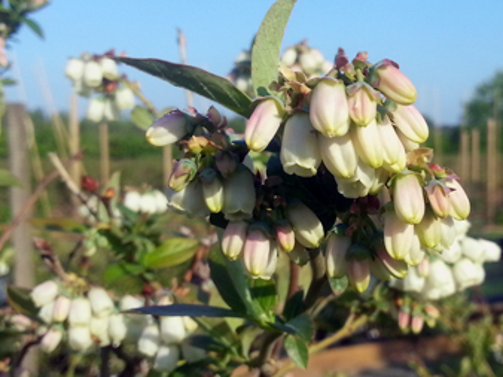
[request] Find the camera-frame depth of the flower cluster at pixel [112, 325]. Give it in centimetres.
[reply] Roughly 24.7 cm.
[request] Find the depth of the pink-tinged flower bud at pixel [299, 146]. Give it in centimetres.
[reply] Roughly 16.7 cm.
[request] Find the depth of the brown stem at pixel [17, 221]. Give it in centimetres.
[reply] Roughly 30.2 cm.
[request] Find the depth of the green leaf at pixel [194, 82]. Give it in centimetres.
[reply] Roughly 17.1 cm.
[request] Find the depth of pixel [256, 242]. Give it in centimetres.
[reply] Roughly 17.6 cm.
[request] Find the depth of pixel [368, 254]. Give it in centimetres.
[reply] Roughly 17.9 cm.
